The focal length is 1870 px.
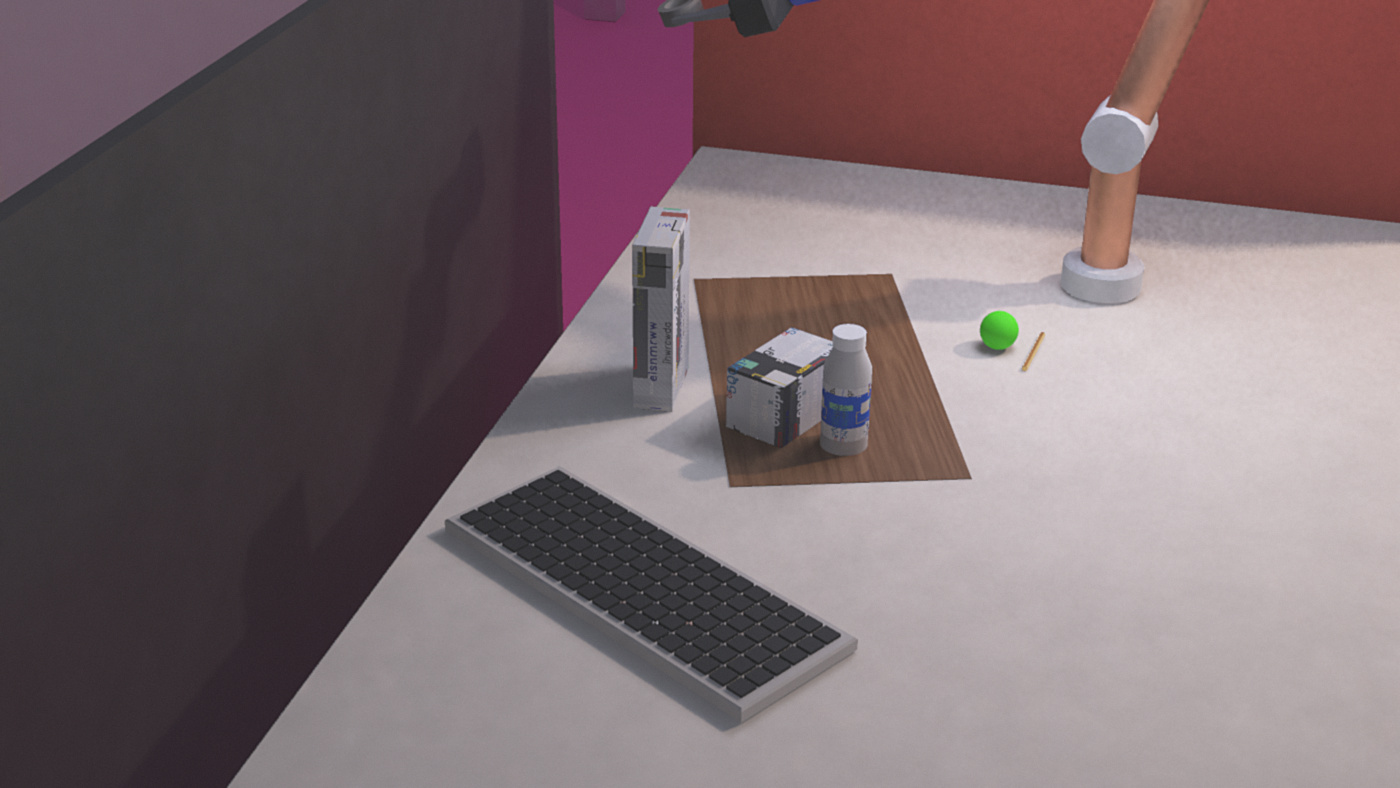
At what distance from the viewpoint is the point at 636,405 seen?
1.80 meters

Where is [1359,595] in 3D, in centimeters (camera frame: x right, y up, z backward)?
(54.4, -16.6, -153.9)

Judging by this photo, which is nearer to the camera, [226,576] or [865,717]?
[865,717]

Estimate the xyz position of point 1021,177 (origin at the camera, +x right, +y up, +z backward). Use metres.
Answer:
(0.396, 0.267, -2.300)

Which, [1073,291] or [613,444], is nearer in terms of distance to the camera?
[613,444]

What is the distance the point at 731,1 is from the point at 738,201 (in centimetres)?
32.1

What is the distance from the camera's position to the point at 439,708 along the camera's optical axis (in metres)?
1.40

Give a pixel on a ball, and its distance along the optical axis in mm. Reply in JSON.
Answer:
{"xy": [999, 330], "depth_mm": 1888}

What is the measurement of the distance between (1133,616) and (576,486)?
0.49 metres

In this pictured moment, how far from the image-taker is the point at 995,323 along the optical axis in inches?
74.41

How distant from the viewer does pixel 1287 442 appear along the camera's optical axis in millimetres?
1755

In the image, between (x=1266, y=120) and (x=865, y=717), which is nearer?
(x=865, y=717)

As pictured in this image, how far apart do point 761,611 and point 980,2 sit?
1008 millimetres

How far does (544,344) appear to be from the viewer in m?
2.53

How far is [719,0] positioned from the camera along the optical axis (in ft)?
7.53

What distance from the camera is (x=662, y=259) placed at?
171.7 cm

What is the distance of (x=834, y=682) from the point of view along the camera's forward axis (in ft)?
4.70

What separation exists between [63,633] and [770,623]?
0.55 metres
